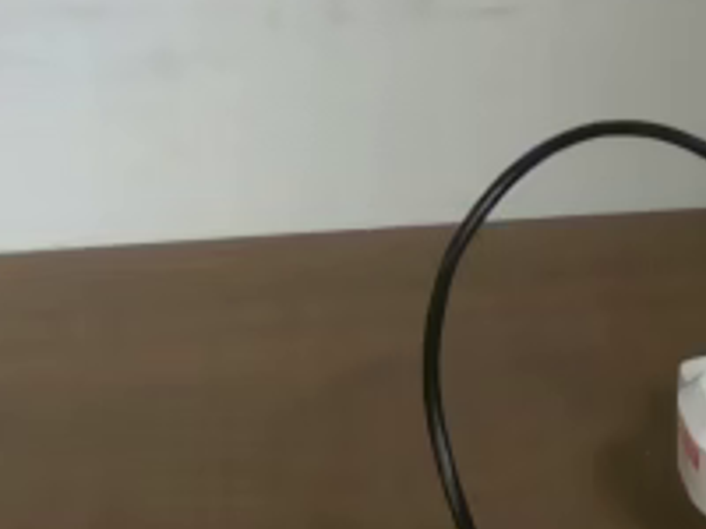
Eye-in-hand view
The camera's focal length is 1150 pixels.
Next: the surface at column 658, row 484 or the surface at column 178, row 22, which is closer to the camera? surface at column 658, row 484
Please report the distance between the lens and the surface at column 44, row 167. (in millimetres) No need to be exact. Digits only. 624
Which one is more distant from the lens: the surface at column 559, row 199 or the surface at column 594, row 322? surface at column 559, row 199
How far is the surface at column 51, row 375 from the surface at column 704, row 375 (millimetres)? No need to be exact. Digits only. 290
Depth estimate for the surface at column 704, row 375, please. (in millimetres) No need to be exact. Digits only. 358
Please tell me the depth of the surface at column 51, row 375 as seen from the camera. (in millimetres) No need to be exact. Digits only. 515
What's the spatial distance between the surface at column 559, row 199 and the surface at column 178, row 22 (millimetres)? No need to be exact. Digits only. 221
